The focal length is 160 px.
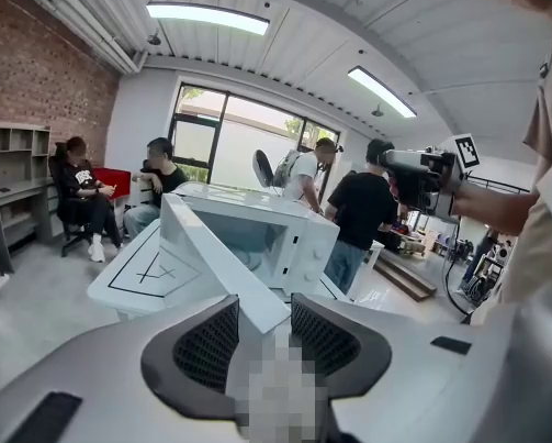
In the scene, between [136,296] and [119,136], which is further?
[119,136]

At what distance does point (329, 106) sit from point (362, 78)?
5.614 feet

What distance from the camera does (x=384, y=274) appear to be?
112.49 inches

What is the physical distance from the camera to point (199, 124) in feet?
9.07

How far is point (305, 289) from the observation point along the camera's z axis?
51.3cm

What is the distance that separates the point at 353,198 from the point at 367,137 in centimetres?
349.5

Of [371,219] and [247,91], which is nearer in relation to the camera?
[371,219]

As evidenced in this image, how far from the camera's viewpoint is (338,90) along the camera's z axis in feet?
7.82

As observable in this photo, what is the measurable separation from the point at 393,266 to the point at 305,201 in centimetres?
271.2

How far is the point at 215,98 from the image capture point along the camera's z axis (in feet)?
8.72

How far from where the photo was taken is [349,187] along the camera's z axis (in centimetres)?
116.9

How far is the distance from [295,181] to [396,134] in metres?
3.66

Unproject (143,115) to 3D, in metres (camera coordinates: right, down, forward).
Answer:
(-2.389, -1.908, 2.139)

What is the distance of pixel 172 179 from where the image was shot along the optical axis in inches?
55.83

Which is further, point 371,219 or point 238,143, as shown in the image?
point 238,143

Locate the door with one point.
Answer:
[203,251]

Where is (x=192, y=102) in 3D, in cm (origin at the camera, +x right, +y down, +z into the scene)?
(-161.2, -233.2, 257.0)

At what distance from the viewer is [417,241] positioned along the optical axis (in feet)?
11.58
